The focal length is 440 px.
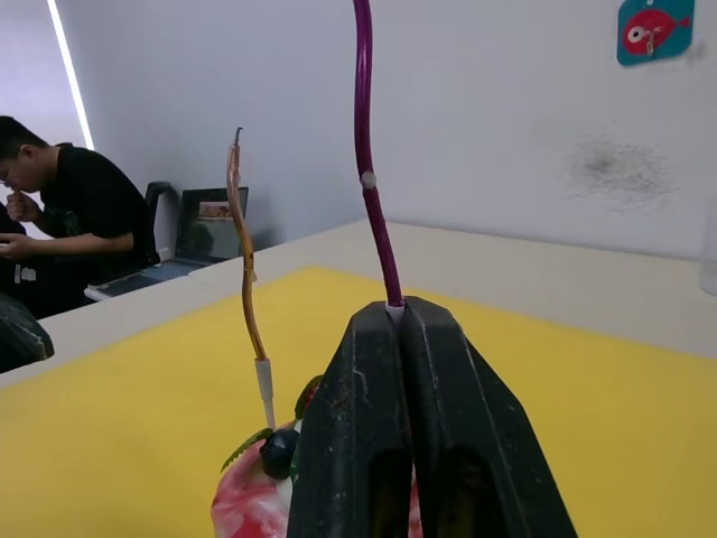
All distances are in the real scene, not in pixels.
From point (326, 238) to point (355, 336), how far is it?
71.4 centimetres

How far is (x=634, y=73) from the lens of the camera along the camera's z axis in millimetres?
540

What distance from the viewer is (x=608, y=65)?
55.9 cm

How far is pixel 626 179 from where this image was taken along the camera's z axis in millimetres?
574

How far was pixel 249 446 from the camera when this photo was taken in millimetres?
150

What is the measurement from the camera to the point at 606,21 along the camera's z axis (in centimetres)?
54.9

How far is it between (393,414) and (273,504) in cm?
8.4

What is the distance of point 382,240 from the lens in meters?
0.10

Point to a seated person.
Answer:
(67,225)

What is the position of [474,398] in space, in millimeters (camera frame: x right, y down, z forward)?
(17, 20, 64)

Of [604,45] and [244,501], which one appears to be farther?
[604,45]

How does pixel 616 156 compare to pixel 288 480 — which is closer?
pixel 288 480

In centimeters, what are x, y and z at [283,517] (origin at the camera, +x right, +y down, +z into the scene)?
(-1.9, 6.9, 12.0)

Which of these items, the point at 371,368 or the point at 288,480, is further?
the point at 288,480

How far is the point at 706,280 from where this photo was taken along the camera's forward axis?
17.43 inches

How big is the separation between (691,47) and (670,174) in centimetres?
14.2

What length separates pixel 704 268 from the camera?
0.45 metres

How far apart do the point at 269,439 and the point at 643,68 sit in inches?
24.56
